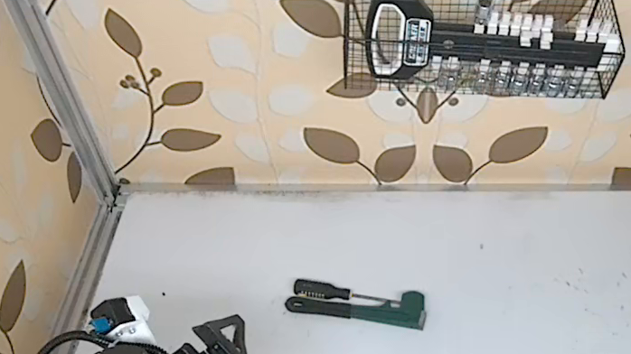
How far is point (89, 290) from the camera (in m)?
1.116
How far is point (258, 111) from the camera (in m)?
1.130
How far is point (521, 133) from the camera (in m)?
1.157
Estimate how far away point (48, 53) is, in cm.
102.8
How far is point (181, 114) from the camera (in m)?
1.143
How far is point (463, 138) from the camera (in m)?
1.176
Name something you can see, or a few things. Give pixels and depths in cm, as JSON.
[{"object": "socket set rail in basket", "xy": [499, 48], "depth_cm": 84.6}]
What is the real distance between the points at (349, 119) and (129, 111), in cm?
37.5
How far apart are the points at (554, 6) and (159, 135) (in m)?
0.694
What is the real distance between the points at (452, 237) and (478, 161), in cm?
18.2
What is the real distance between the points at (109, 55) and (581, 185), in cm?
84.5
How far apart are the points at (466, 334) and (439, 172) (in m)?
0.349
